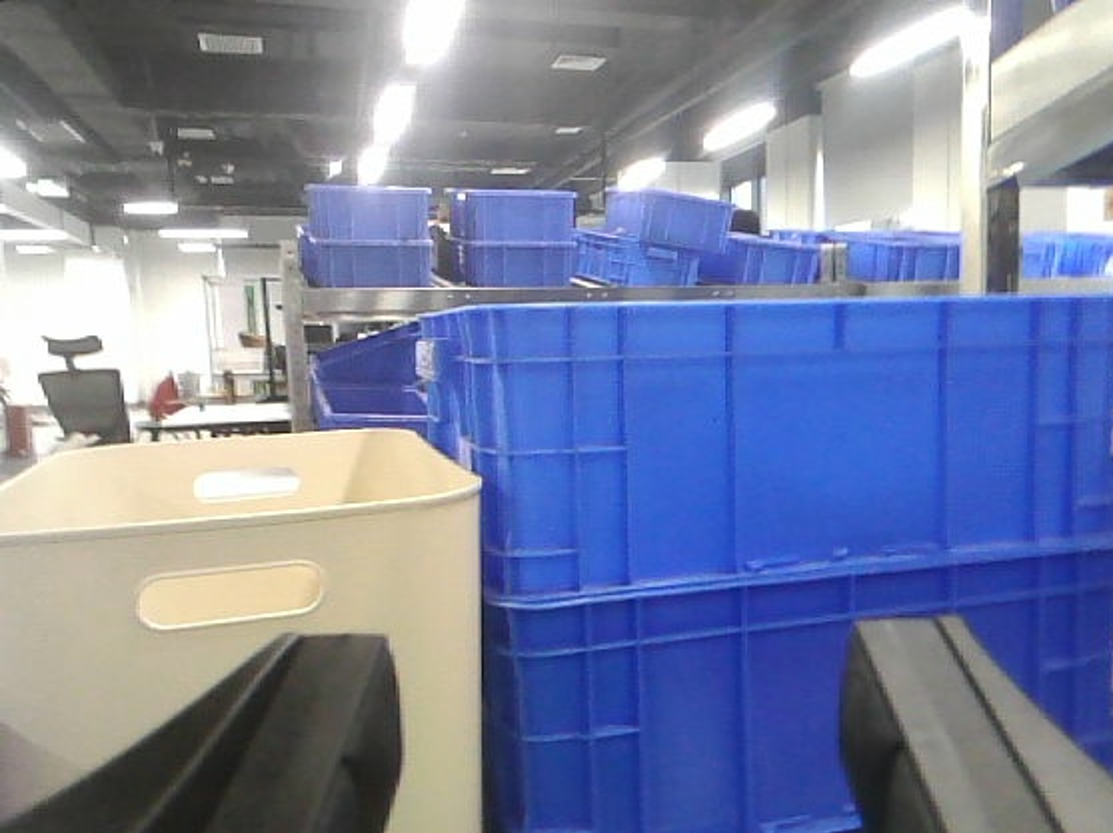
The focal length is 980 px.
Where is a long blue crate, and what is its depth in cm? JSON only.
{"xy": [664, 720], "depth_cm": 55.6}
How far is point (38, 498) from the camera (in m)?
0.61
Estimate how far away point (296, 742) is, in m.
0.09
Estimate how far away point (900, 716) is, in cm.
9.6
